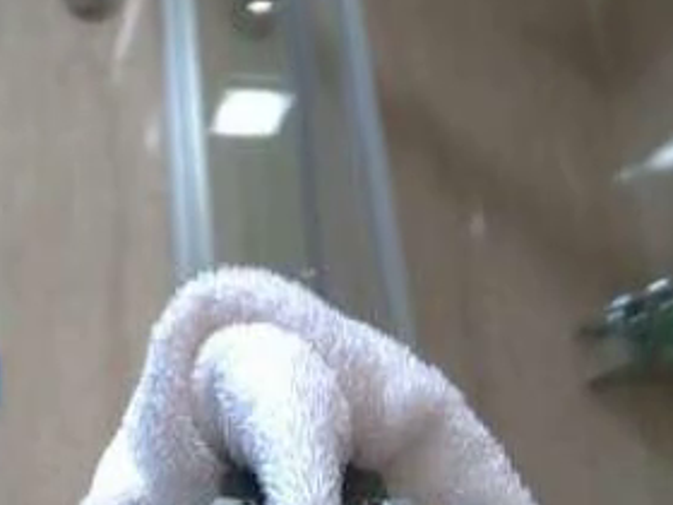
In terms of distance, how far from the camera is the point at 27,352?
2.993 ft

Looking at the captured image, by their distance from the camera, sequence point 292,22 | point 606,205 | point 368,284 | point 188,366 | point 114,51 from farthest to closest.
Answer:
1. point 606,205
2. point 114,51
3. point 292,22
4. point 368,284
5. point 188,366

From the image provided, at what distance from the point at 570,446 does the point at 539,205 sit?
0.298 meters

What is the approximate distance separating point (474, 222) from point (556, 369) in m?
0.208

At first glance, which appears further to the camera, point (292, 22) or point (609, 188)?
point (609, 188)

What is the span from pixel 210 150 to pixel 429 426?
0.846m

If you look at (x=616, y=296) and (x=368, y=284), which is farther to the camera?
(x=616, y=296)

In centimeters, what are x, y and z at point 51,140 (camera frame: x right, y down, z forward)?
(-38.1, -11.3, 99.9)

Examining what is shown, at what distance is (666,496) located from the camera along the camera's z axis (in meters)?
1.229

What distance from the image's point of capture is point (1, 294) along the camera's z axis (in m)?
0.918

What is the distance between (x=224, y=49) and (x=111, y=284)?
26.9 cm

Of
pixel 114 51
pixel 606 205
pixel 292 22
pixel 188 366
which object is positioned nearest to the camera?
pixel 188 366

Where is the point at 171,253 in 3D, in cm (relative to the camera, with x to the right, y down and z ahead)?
(-22.3, 0.0, 102.5)

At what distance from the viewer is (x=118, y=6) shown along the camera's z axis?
1.099 metres

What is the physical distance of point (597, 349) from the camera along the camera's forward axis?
126.8 centimetres

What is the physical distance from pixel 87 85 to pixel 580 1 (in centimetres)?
94.0

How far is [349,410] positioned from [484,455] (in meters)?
0.037

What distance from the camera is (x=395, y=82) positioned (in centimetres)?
128.8

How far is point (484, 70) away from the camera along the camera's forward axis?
1362 millimetres

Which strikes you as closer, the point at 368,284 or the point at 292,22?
the point at 368,284

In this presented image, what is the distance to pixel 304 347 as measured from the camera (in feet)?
0.631

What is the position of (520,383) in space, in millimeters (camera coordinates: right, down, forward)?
(269, 145, 1191)

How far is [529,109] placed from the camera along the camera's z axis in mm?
1374
